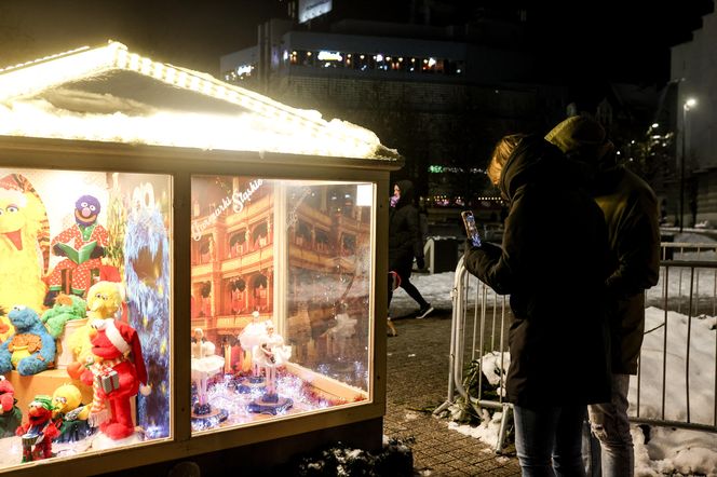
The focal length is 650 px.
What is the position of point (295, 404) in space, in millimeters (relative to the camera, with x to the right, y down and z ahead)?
(-441, 1157, 4535)

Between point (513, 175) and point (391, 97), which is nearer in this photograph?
point (513, 175)

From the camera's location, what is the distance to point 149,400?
402 centimetres

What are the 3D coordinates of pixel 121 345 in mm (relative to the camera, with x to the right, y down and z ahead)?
(-1463, 663, 4008)

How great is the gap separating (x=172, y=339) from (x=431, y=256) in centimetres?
1295

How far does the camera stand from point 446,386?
271 inches

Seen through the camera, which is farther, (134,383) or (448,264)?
(448,264)

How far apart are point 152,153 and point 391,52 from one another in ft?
203

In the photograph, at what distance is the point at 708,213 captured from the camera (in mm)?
47094

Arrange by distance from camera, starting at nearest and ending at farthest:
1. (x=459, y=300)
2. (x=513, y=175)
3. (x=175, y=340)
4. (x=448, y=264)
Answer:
(x=513, y=175)
(x=175, y=340)
(x=459, y=300)
(x=448, y=264)

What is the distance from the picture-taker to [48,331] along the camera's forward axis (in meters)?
4.43

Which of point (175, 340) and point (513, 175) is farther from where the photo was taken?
point (175, 340)

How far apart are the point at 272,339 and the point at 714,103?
168ft

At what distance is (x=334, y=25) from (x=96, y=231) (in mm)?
65648

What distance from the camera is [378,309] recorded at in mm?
4496

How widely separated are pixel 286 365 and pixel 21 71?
105 inches

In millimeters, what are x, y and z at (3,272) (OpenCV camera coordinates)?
(-2370, 227, 4340)

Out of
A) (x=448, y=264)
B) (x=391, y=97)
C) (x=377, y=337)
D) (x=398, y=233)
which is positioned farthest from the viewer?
(x=391, y=97)

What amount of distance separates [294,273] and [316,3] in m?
72.9

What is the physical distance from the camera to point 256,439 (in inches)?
157

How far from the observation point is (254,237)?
505cm

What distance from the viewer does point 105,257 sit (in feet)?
14.6

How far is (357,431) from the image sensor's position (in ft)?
14.7
